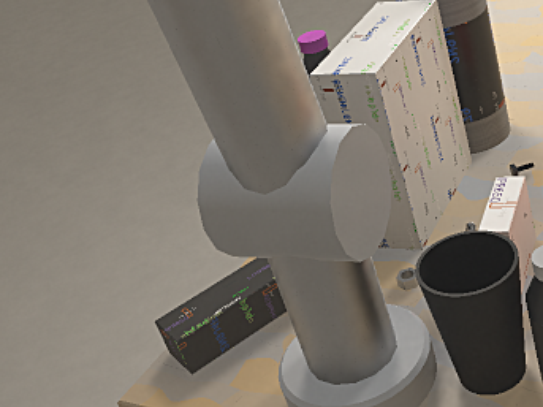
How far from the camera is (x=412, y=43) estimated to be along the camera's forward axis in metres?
0.859

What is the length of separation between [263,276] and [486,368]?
254 millimetres

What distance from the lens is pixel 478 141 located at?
100.6 centimetres

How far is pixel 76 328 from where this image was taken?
7.451ft

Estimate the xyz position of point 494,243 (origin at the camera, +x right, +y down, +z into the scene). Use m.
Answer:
(0.171, 0.031, 0.694)

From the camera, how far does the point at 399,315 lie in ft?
2.516

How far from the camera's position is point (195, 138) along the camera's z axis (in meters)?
2.960

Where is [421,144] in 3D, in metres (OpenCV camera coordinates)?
(0.145, -0.057, 0.884)

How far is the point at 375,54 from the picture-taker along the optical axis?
828mm

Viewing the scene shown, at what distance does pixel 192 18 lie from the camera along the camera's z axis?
55.1 cm

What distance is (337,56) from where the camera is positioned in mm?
850

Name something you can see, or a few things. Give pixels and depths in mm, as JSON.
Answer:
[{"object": "box", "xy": [404, 108], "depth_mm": 848}, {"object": "cup", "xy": [482, 315], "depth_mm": 653}]
